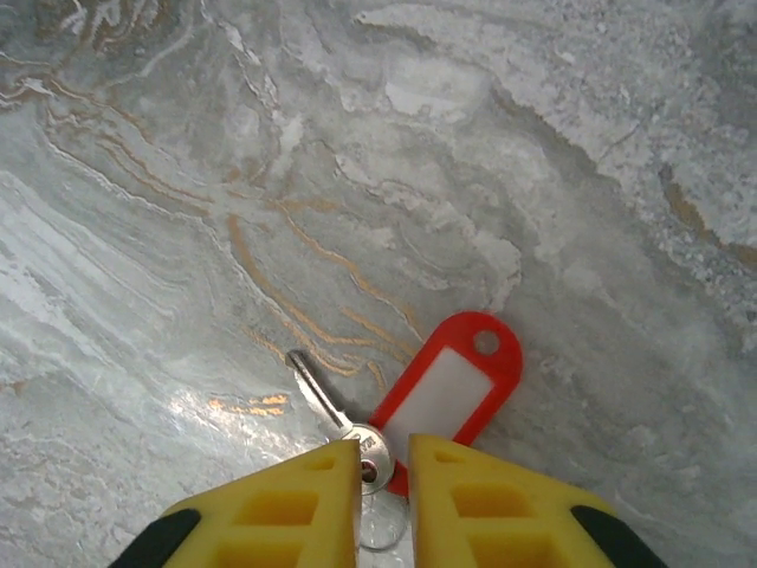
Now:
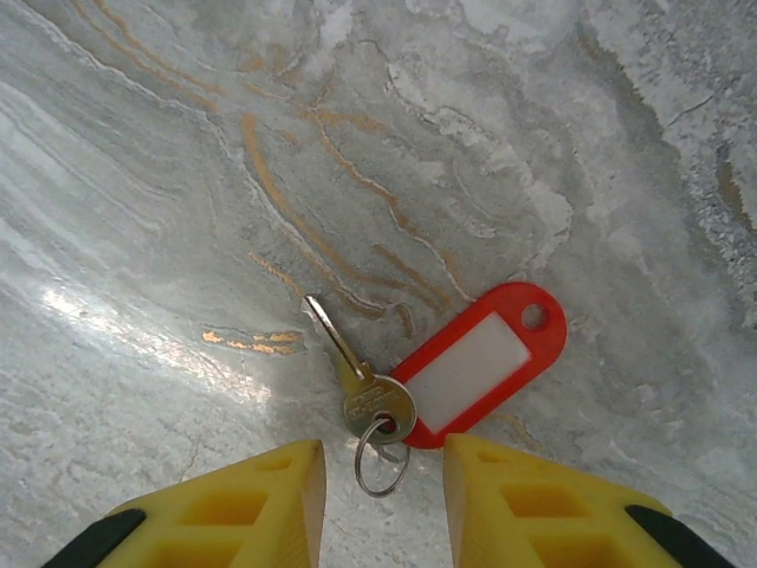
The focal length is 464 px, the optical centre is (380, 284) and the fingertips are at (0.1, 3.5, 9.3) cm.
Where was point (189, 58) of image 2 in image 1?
[188, 179]
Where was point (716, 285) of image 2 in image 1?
[697, 309]
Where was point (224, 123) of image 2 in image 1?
[215, 224]
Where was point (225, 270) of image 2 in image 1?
[222, 343]
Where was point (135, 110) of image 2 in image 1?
[153, 225]
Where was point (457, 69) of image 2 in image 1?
[391, 148]
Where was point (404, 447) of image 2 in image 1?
[394, 501]
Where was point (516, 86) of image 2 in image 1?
[445, 152]
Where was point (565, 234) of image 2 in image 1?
[518, 277]
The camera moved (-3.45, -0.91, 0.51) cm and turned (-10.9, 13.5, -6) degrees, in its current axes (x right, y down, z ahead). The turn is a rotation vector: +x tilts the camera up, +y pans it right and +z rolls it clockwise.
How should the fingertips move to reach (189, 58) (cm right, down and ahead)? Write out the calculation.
Same point in image 1: (188, 179)
Lens distortion: small
Without the rotation = (188, 179) rotated by (10.9, -13.5, 6) degrees = (42, 26)
Disparity in x = 42 - 189 = -147 px
Pixels from centre = 42 - 380 = -338 px
Depth = (focal length * move right - pixels from centre * move ahead) / disparity = (464 * (-3.45) - (-338) * 0.51) / (-147) = (-1600.8 - (-172.38)) / (-147) = -1428.42 / (-147) = 9.7 cm
Right of the camera = (x - centre x) * depth / focal length = (189 - 380) * 9.7 / 464 = -4.0 cm
Down from the camera = (y - centre y) * depth / focal length = (58 - 284) * 9.7 / 464 = -4.7 cm
Offset = (right, down, depth) - fingertips = (-4.0, -4.7, 9.7) - (0.1, 3.5, 9.3) = (-4.1, -8.2, 0.4) cm
If I closed now, would that point be between the fingertips? no
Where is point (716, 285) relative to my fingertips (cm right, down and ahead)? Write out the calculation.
Same point in image 1: (697, 309)
Lens distortion: small
Without the rotation = (697, 309) rotated by (10.9, -13.5, 6) degrees = (558, 246)
Disparity in x = 558 - 716 = -158 px
Pixels from centre = 558 - 380 = 178 px
Depth = (focal length * move right - pixels from centre * move ahead) / disparity = (464 * (-3.45) - 178 * 0.51) / (-158) = (-1600.8 - 90.78) / (-158) = -1691.58 / (-158) = 10.7 cm
Right of the camera: about 7.9 cm
Down from the camera: about 0.0 cm
Offset = (right, down, depth) - fingertips = (7.9, 0.0, 10.7) - (0.1, 3.5, 9.3) = (7.8, -3.5, 1.4) cm
If I closed now, would that point be between the fingertips? no
